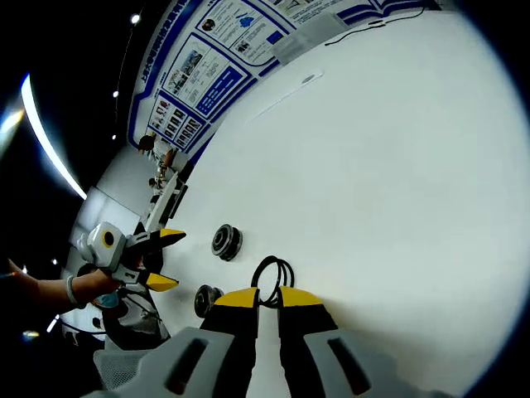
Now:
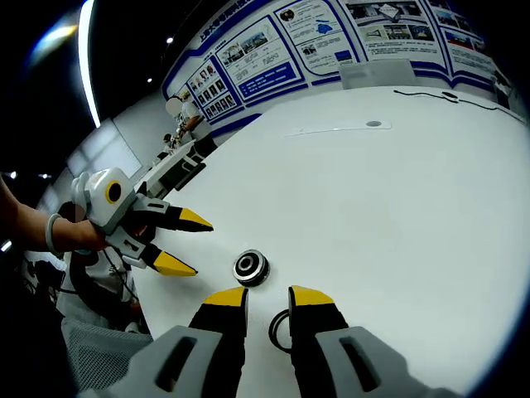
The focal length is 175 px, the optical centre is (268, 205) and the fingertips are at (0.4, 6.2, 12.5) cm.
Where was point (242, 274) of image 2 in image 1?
[218, 249]
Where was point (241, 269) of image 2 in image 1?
[216, 245]
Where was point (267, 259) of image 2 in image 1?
[238, 228]
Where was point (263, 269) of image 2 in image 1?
[232, 237]
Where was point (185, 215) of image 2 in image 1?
[163, 233]
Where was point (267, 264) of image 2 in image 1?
[238, 233]
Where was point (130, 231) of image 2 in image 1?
[130, 266]
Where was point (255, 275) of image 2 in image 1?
[227, 244]
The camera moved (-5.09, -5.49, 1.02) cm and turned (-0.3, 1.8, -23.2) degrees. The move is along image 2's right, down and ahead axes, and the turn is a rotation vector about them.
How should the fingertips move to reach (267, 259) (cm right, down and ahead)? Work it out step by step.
Same point in image 1: (238, 228)
Lens distortion: small
Without the rotation = (238, 228) rotated by (0.3, -1.8, 23.2) degrees = (226, 212)
Parallax in y = 212 − 259 = -47 px
Pixels from centre = 212 − 205 = 7 px
Depth = (focal length × move down − pixels from centre × move ahead) / parallax = (175 × (-5.49) − 7 × 1.02) / (-47) = (-960.75 − 7.14) / (-47) = -967.89 / (-47) = 20.6 cm
Right of the camera ≈ 0.0 cm
Down from the camera ≈ 6.6 cm
Offset = (right, down, depth) − fingertips = (0.0, 6.6, 20.6) − (0.4, 6.2, 12.5) = (-0.4, 0.4, 8.1) cm
Would the fingertips close on that exact spot? no
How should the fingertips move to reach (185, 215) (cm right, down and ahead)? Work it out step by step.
Same point in image 1: (163, 233)
Lens distortion: too large to triangulate
Depth by eye ≈ 20.9 cm
Right of the camera ≈ -10.6 cm
Down from the camera ≈ 1.3 cm
Offset = (right, down, depth) − fingertips = (-10.6, 1.3, 20.9) − (0.4, 6.2, 12.5) = (-11.0, -4.9, 8.4) cm
Would the fingertips close on that exact spot? no
